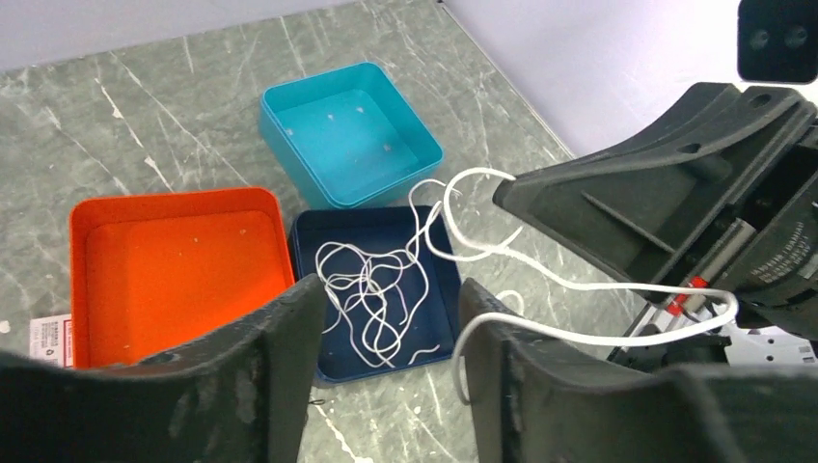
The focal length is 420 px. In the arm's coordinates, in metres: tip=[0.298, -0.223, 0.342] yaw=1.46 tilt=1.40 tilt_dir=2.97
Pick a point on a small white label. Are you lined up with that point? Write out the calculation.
Small white label: at (49, 347)
Spot straight below the gripper: (283, 396)
Error right in the picture ~ -0.203 m
Error up in the picture ~ 0.025 m
Picture right, in the arm's axes = (cos(yaw), sin(yaw)) = (cos(1.46), sin(1.46)) = (0.111, 0.994)
Picture up, in the arm's axes = (-sin(yaw), cos(yaw)) = (-0.994, 0.111)
Move = error right * picture right + error up * picture up = -0.203 * (0.111, 0.994) + 0.025 * (-0.994, 0.111) = (-0.047, -0.199) m
New position = tip + move = (0.298, -0.223) + (-0.047, -0.199) = (0.251, -0.422) m
Distance to move = sqrt((-0.047)**2 + (-0.199)**2) = 0.204 m
Lined up (within 0.02 m)? 0.204 >= 0.02, so no
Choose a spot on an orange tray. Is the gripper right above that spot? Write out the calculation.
Orange tray: at (179, 258)
Spot straight below the gripper: (283, 396)
Error right in the picture ~ -0.127 m
Error up in the picture ~ 0.130 m
Picture right, in the arm's axes = (cos(yaw), sin(yaw)) = (cos(1.46), sin(1.46)) = (0.111, 0.994)
Picture up, in the arm's axes = (-sin(yaw), cos(yaw)) = (-0.994, 0.111)
Move = error right * picture right + error up * picture up = -0.127 * (0.111, 0.994) + 0.130 * (-0.994, 0.111) = (-0.143, -0.112) m
New position = tip + move = (0.298, -0.223) + (-0.143, -0.112) = (0.155, -0.335) m
Distance to move = sqrt((-0.143)**2 + (-0.112)**2) = 0.182 m
Lined up (within 0.02 m)? 0.182 >= 0.02, so no
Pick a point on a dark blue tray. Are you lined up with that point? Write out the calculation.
Dark blue tray: at (376, 229)
Spot straight below the gripper: (283, 396)
Error right in the picture ~ 0.086 m
Error up in the picture ~ 0.207 m
Picture right, in the arm's axes = (cos(yaw), sin(yaw)) = (cos(1.46), sin(1.46)) = (0.111, 0.994)
Picture up, in the arm's axes = (-sin(yaw), cos(yaw)) = (-0.994, 0.111)
Move = error right * picture right + error up * picture up = 0.086 * (0.111, 0.994) + 0.207 * (-0.994, 0.111) = (-0.196, 0.108) m
New position = tip + move = (0.298, -0.223) + (-0.196, 0.108) = (0.102, -0.115) m
Distance to move = sqrt((-0.196)**2 + 0.108**2) = 0.224 m
Lined up (within 0.02 m)? 0.224 >= 0.02, so no
